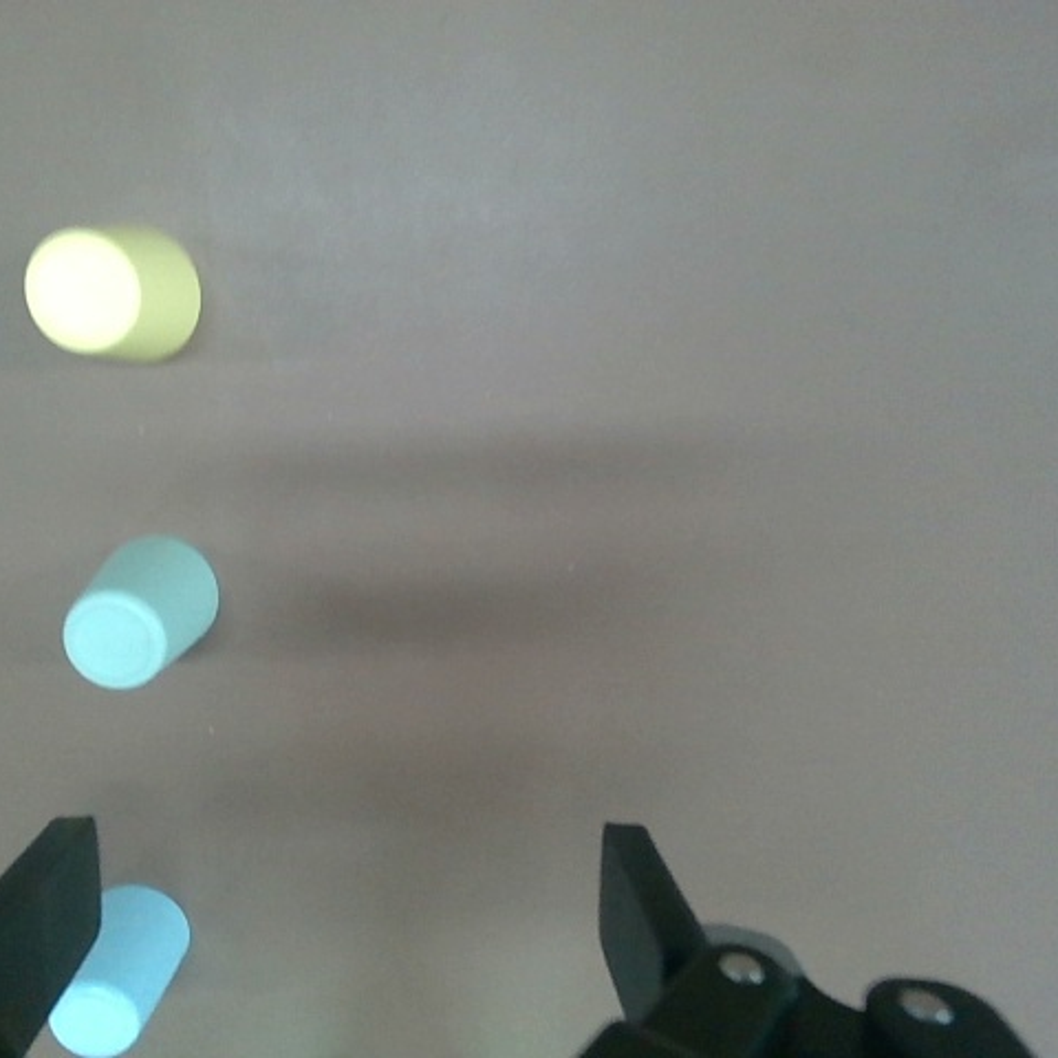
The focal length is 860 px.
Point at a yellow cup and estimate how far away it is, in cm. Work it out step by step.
Pixel: (113, 292)
Opposite edges: (112, 228), (112, 358)
Apparent span = 358 − 228 = 130 px
Actual span ≈ 6.3 cm
Distance from the camera = focal length × actual span ÷ apparent span = 860 × 6.3 ÷ 130 = 41.7 cm
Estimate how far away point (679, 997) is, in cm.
10.2
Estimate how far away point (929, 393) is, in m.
0.496
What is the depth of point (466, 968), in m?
0.600
